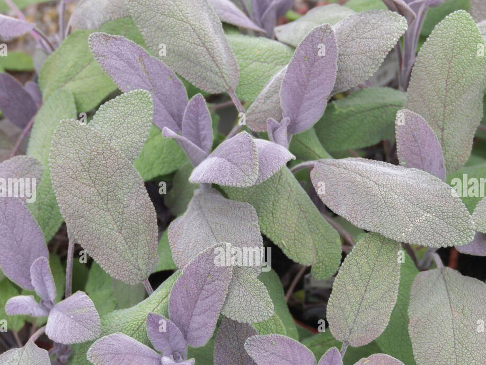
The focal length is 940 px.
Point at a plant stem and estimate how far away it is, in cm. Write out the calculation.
Pixel: (69, 266)
Edges: (67, 297), (70, 234)
Span in the image = √((70 - 67)² + (297 - 234)²) = 63 px
True span ≈ 2.5 cm
Distance from the camera = focal length × true span / span in the image = 940 × 2.5 / 63 = 37.3 cm
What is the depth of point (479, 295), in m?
0.349
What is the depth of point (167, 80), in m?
0.358
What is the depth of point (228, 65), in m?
0.368
